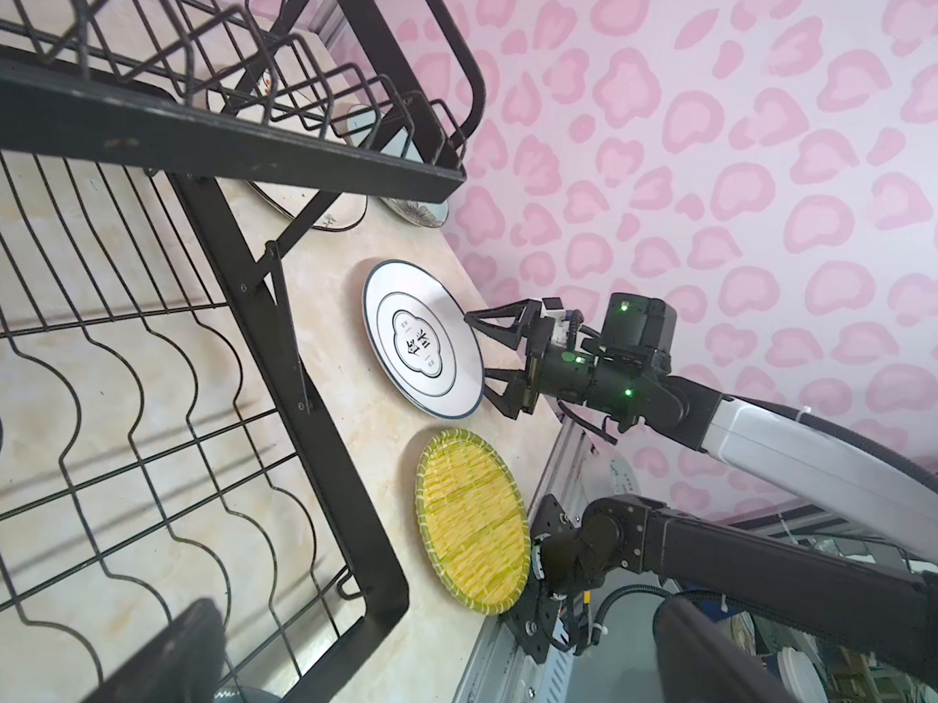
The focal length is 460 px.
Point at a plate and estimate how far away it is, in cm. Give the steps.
Location: (423, 340)
Edge pixels: (381, 263), (465, 416)
Size in pixels = √((465 − 381)² + (416 − 263)²) = 175 px
Real size ≈ 20.9 cm
Depth = focal length × real size / size in pixels = 460 × 20.9 / 175 = 54.9 cm
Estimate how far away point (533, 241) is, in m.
0.744
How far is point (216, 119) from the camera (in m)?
0.115
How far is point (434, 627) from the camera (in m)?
0.409
